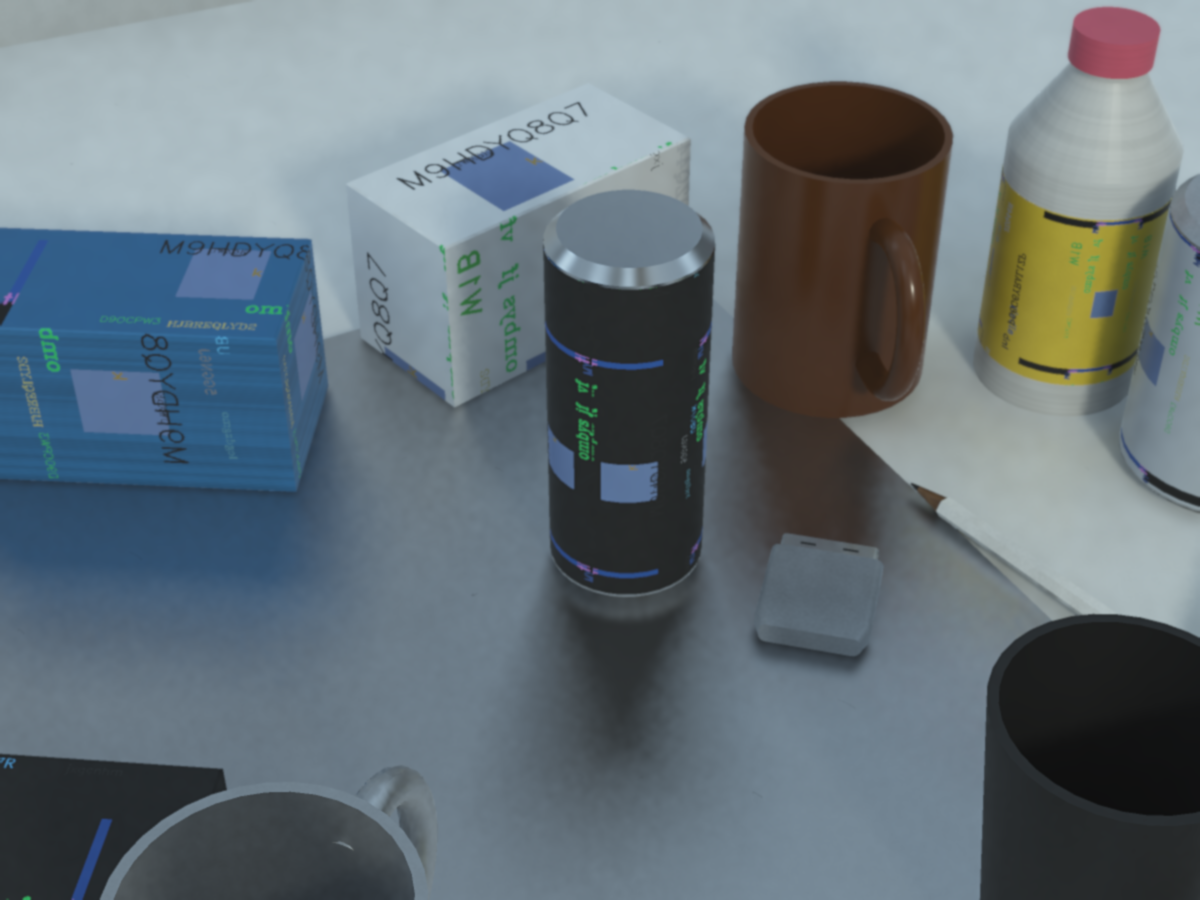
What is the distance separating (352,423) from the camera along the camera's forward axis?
0.713 m

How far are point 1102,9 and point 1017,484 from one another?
0.173m

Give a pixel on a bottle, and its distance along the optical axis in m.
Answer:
(1079, 224), 0.668 m

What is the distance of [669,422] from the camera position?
0.589 meters

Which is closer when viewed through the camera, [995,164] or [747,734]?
[747,734]

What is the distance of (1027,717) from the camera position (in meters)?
0.492

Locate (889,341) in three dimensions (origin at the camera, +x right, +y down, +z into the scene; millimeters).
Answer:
(108, -41, 698)

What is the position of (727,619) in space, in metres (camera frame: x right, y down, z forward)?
(0.043, 0.057, 0.629)

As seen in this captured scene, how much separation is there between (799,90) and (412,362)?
182mm

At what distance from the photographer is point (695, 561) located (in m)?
0.642

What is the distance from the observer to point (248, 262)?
67.5cm

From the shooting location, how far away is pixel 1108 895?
0.452 metres

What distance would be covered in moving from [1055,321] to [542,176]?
0.201m

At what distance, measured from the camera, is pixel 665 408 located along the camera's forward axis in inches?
23.03

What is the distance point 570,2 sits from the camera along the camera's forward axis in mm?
1005

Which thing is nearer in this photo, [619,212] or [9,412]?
[619,212]

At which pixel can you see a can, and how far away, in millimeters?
(627,388), 577 millimeters

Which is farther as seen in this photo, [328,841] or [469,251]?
[469,251]

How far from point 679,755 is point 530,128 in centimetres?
28.0
